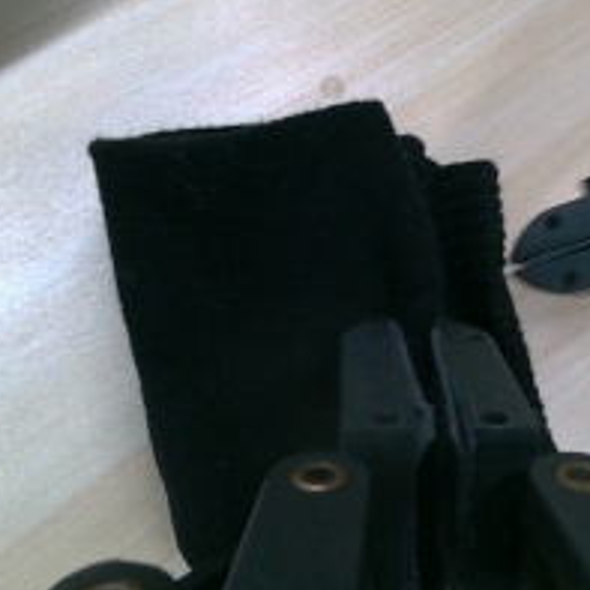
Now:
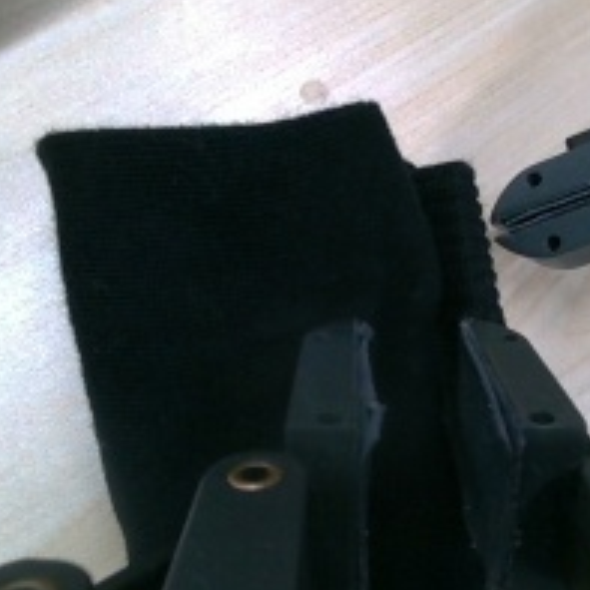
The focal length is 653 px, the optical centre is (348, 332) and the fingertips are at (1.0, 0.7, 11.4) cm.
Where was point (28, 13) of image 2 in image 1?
[75, 8]
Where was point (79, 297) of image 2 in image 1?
[129, 294]
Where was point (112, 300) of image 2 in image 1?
[159, 297]
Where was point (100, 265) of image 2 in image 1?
[149, 264]
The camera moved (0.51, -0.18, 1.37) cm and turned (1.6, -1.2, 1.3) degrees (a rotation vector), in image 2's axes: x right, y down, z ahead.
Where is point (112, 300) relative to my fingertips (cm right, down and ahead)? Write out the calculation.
Match in image 1: (159, 297)
Lens distortion: small
With the camera's turn undone = (159, 297) rotated by (-1.6, 1.2, -1.3) degrees = (173, 320)
Parallax in x = 173 - 112 = 61 px
Pixels from centre = 173 - 348 = -175 px
Depth = (focal length * move right - pixels from centre * move ahead) / parallax = (653 * 0.51 - (-175) * 1.37) / 61 = (333.03 - (-239.75)) / 61 = 572.78 / 61 = 9.4 cm
Right of the camera = (x - centre x) * depth / focal length = (112 - 348) * 9.4 / 653 = -3.4 cm
Down from the camera = (y - centre y) * depth / focal length = (300 - 332) * 9.4 / 653 = -0.5 cm
Offset = (right, down, depth) - fingertips = (-3.4, -0.5, 9.4) - (1.0, 0.7, 11.4) = (-4.4, -1.2, -2.0) cm
Is that point where the fingertips would close? maybe
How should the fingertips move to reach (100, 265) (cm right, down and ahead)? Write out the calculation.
Match in image 1: (149, 264)
Lens distortion: small
With the camera's turn undone = (149, 264) rotated by (-1.6, 1.2, -1.3) degrees = (163, 287)
Parallax in x = 163 - 100 = 63 px
Pixels from centre = 163 - 348 = -185 px
Depth = (focal length * move right - pixels from centre * move ahead) / parallax = (653 * 0.51 - (-185) * 1.37) / 63 = (333.03 - (-253.45)) / 63 = 586.48 / 63 = 9.3 cm
Right of the camera = (x - centre x) * depth / focal length = (100 - 348) * 9.3 / 653 = -3.5 cm
Down from the camera = (y - centre y) * depth / focal length = (265 - 332) * 9.3 / 653 = -1.0 cm
Offset = (right, down, depth) - fingertips = (-3.5, -1.0, 9.3) - (1.0, 0.7, 11.4) = (-4.5, -1.7, -2.1) cm
Is that point where the fingertips would close? no
